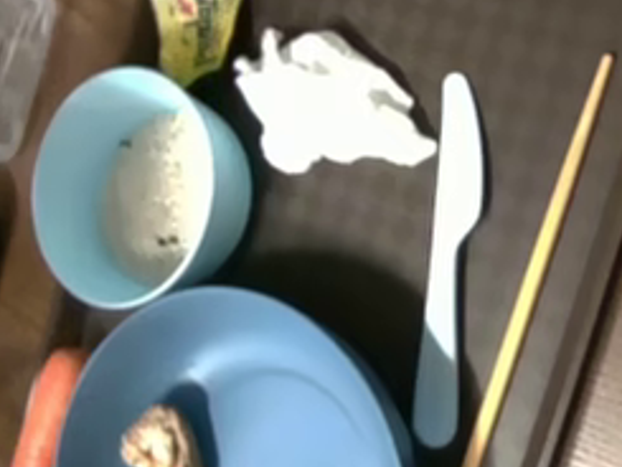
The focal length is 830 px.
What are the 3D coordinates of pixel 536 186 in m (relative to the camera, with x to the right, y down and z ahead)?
(0.100, -0.021, 0.357)

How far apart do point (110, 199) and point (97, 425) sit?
121 millimetres

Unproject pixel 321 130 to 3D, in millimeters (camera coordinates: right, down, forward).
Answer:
(6, -49, 403)

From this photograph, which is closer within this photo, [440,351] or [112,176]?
[440,351]

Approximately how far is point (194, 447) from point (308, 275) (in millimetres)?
106

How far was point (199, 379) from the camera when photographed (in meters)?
0.447

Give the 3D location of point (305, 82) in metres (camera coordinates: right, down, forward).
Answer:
(-0.001, -0.072, 0.404)

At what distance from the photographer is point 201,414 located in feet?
1.480

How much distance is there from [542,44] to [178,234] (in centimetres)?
21.1

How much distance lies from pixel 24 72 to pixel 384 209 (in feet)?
0.832

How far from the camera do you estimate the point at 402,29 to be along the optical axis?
1.320 feet

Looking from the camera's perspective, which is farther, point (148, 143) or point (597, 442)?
point (148, 143)

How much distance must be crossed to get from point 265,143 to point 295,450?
0.499ft

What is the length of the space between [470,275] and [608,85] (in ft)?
0.344

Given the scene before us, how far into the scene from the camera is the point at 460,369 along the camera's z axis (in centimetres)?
37.1

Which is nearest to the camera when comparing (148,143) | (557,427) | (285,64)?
(557,427)

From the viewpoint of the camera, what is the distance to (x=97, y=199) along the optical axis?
48.5cm

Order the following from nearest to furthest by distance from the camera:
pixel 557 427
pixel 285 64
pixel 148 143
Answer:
pixel 557 427 < pixel 285 64 < pixel 148 143

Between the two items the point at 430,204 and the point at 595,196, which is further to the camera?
the point at 430,204

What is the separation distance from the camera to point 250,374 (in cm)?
43.5

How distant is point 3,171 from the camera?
557mm

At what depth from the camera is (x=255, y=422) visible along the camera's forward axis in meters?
0.433

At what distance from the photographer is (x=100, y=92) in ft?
1.483
